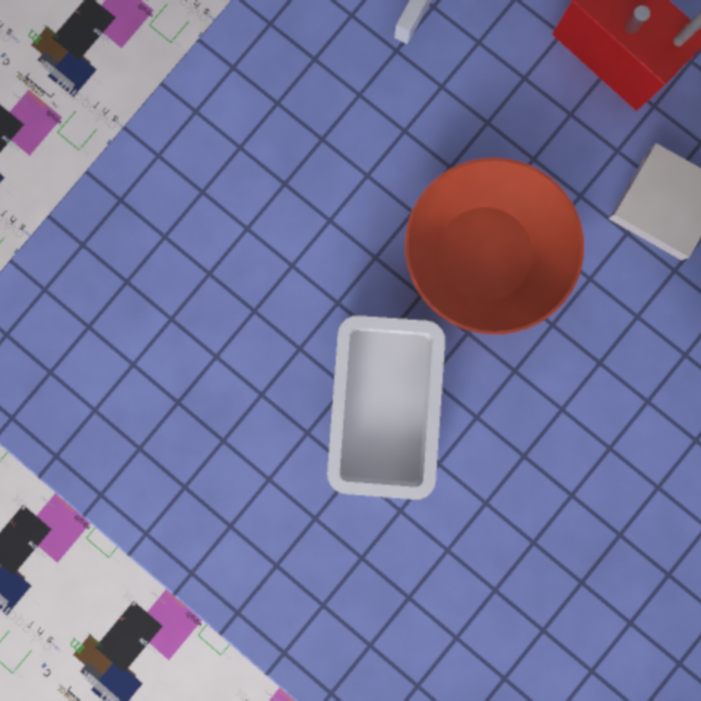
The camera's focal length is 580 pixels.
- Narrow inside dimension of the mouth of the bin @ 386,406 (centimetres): 4 cm
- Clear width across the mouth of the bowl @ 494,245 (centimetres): 9 cm
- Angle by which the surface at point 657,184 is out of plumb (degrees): 90°
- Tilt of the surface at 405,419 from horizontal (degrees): 0°
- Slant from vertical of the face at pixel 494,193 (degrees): 48°
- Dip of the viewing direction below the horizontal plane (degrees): 87°
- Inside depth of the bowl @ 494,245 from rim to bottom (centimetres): 2 cm
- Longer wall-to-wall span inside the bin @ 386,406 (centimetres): 8 cm
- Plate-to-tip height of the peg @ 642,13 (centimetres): 1 cm
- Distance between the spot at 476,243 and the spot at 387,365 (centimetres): 9 cm
